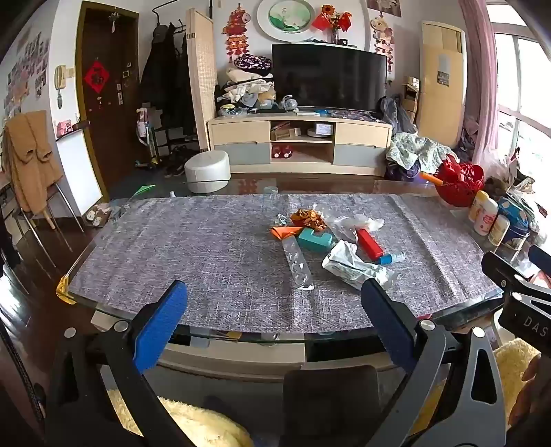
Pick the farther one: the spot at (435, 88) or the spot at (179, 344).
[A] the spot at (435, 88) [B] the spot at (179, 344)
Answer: A
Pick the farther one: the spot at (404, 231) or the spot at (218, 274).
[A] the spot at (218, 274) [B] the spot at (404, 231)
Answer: B
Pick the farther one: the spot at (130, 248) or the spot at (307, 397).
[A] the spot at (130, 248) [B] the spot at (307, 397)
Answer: A
